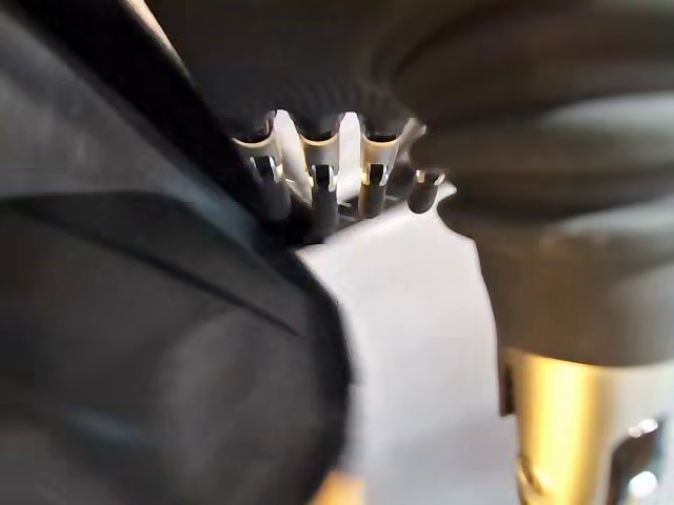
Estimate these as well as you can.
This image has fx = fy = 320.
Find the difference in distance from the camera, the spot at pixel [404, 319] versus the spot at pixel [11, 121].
Behind the spot at pixel [11, 121], at a greater camera distance, sits the spot at pixel [404, 319], by 529 millimeters.
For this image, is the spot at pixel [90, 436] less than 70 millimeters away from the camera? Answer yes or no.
no
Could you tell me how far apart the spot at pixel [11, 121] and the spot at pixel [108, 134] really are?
The straight-line distance between the spot at pixel [11, 121] and the spot at pixel [108, 134] is 32 millimeters.
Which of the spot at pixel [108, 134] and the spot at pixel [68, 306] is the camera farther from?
Of the pair the spot at pixel [108, 134] and the spot at pixel [68, 306], the one farther out is the spot at pixel [108, 134].
